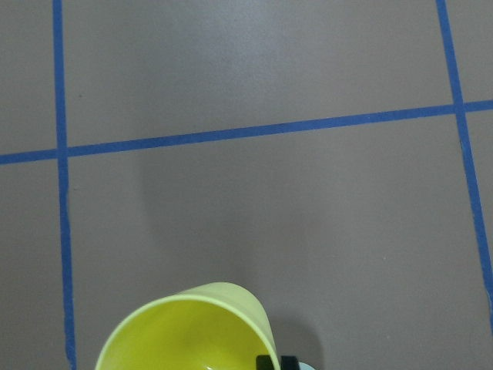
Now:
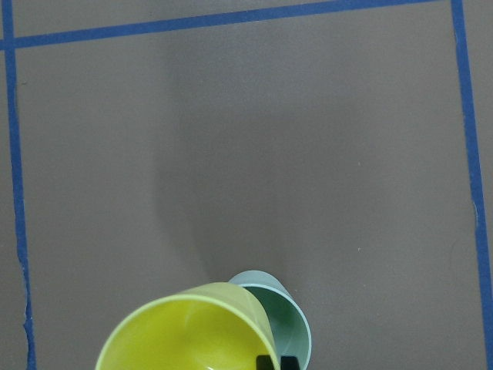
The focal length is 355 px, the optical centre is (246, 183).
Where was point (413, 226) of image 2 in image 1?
[435, 315]
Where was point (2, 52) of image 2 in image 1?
[56, 160]
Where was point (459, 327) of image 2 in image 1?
out of view
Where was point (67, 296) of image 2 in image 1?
out of view
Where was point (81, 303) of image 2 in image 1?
out of view
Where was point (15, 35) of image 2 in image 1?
[68, 145]
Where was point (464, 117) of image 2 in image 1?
[474, 215]
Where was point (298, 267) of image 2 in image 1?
[334, 356]
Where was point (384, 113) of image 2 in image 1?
[403, 213]
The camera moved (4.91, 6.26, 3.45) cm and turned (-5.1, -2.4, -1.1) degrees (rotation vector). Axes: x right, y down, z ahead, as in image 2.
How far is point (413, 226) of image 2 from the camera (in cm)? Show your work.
In image 1: (435, 315)
Lens distortion: small
With the camera's turn undone = (435, 315) rotated by (5.1, 2.4, 1.1) degrees = (446, 286)
Shift in y = 286 − 226 = 60 px
Pixels from centre = 286 − 183 = 103 px
Depth = (focal length × move down − pixels from centre × move ahead) ÷ shift = (355 × 6.26 − 103 × 3.45) ÷ 60 = (2222.3 − 355.35) ÷ 60 = 1866.95 ÷ 60 = 31.1 cm
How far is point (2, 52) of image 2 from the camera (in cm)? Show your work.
In image 1: (56, 160)
Lens distortion: small
With the camera's turn undone = (56, 160) rotated by (5.1, 2.4, 1.1) degrees = (74, 125)
Shift in y = 125 − 52 = 73 px
Pixels from centre = 125 − 183 = -58 px
Depth = (focal length × move down − pixels from centre × move ahead) ÷ shift = (355 × 6.26 − (-58) × 3.45) ÷ 73 = (2222.3 − (-200.1)) ÷ 73 = 2422.4 ÷ 73 = 33.2 cm
